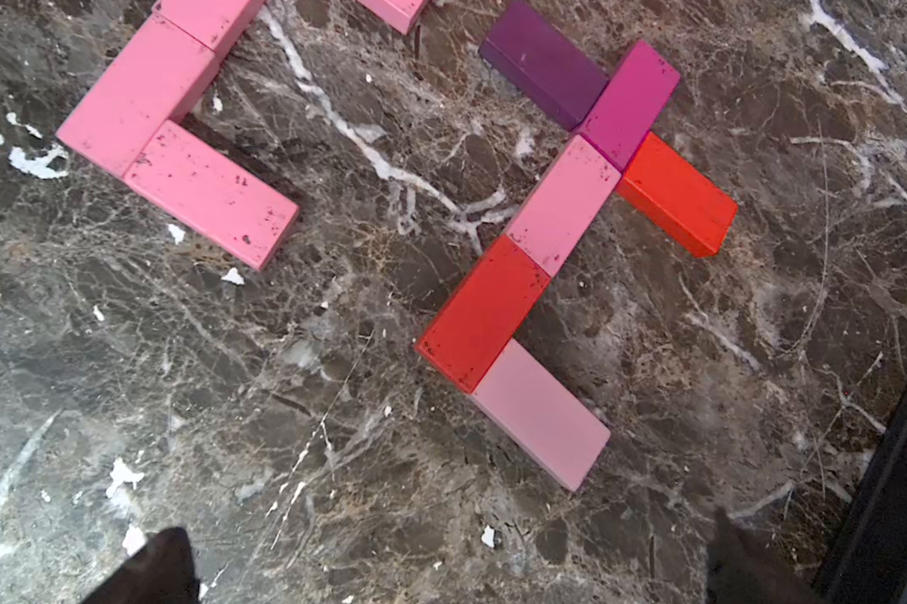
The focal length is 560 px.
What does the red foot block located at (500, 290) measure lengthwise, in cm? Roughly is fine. 6
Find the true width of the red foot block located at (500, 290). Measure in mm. 30
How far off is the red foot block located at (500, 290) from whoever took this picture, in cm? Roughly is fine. 24
